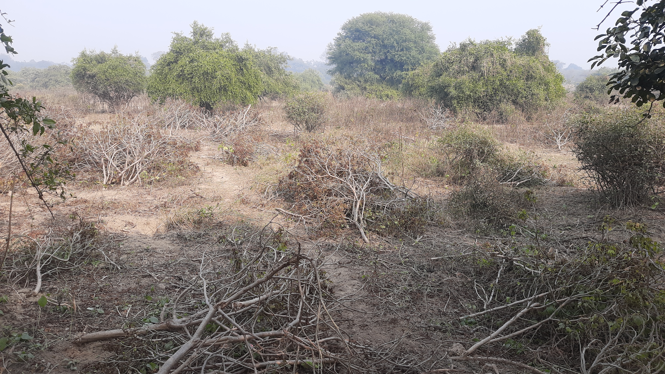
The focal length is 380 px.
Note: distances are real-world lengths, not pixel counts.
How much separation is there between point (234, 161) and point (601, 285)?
7.96 metres

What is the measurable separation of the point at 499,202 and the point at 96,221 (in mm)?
5762

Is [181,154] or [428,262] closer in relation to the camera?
[428,262]

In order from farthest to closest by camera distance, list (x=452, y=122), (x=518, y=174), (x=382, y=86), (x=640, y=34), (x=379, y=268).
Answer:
1. (x=382, y=86)
2. (x=452, y=122)
3. (x=518, y=174)
4. (x=379, y=268)
5. (x=640, y=34)

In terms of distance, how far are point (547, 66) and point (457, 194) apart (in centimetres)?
1350

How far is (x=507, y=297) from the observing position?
3205 millimetres

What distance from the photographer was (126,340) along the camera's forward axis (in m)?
2.60

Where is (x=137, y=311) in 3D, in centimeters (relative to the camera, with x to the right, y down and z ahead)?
(-166, 106, 325)

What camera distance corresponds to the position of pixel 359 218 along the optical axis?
5.64m

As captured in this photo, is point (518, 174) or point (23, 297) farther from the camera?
point (518, 174)

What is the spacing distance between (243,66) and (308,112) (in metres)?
6.24

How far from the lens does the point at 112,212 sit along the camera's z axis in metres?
5.96

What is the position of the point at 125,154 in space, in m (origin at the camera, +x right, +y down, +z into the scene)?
(-4.17, -0.66, 7.71)

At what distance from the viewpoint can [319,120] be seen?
13.2 m

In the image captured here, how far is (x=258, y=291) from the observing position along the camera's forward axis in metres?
2.83

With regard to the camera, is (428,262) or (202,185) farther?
(202,185)

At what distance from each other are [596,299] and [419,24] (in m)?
42.8

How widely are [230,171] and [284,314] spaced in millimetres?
6484

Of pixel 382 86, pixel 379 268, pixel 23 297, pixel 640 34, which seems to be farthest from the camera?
pixel 382 86

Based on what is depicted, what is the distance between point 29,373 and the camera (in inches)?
93.9

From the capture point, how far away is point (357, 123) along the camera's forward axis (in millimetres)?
14312

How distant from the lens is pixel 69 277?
3854 mm

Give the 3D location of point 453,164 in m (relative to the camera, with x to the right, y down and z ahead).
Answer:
(2.66, -0.50, 8.45)
